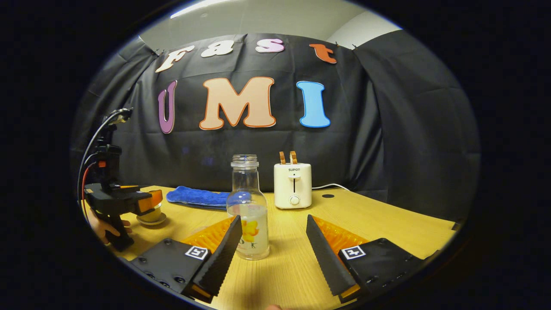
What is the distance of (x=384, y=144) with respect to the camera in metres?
0.671

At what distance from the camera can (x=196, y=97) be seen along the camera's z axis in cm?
63.9

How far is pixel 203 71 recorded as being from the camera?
63.3 cm

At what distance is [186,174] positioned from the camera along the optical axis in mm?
671

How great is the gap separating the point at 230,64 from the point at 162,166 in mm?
830

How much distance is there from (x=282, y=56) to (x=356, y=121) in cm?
69.7

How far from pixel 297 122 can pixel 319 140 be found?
167mm

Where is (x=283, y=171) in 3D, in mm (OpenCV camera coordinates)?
(24, 52, 477)

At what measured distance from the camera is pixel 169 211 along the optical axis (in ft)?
1.196

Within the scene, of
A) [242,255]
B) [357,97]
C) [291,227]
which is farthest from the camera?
[357,97]

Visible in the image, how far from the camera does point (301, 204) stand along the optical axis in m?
0.465

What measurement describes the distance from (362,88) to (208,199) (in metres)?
1.158

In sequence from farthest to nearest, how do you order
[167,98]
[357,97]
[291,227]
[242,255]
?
[357,97] → [167,98] → [291,227] → [242,255]

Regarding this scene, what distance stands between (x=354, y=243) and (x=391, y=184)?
0.818 metres

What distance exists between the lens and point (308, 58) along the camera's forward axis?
2.315 ft

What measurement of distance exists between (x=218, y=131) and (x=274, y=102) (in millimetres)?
352

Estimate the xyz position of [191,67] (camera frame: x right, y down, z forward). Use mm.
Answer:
(-581, -708, 602)

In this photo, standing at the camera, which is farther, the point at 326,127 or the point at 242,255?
the point at 326,127

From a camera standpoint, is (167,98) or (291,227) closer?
(291,227)

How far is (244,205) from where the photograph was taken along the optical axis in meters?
0.189

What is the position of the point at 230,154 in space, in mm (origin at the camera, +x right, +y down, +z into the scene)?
(-239, -25, 690)

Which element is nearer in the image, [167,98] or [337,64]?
[167,98]

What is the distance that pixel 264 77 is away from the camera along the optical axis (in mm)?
679
